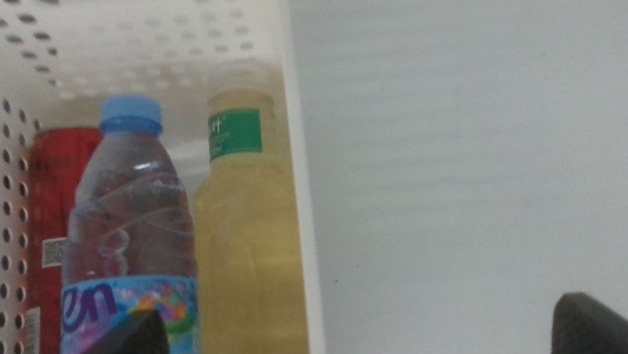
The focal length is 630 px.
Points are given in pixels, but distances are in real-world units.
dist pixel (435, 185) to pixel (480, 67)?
roughly 94 mm
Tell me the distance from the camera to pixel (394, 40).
roughly 455 mm
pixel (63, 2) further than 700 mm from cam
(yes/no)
no
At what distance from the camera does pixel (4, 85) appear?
roughly 368 mm
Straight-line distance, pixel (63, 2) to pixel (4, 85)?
roughly 76 mm
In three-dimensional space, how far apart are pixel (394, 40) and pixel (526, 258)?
roughly 180 mm
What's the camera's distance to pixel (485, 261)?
roughly 394 mm
